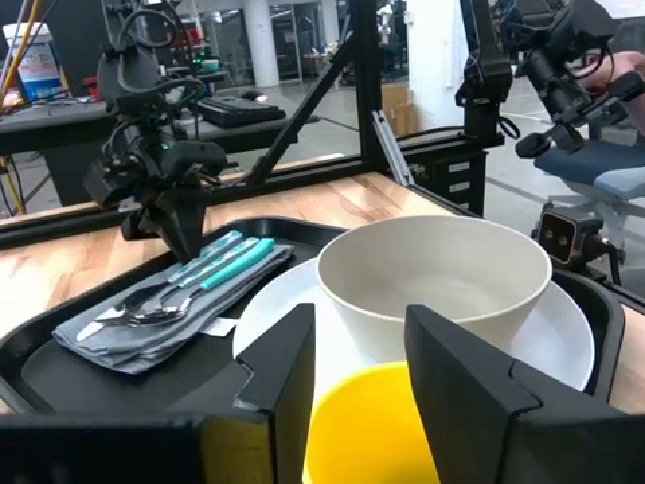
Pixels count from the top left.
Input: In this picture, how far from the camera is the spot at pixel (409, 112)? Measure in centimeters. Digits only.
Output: 421
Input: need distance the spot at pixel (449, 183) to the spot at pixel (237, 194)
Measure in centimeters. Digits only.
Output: 42
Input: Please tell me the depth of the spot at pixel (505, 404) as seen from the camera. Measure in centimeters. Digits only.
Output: 6
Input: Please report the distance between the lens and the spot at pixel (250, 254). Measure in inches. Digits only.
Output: 19
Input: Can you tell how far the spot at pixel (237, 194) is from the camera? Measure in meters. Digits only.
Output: 0.75
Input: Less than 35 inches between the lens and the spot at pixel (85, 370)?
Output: yes
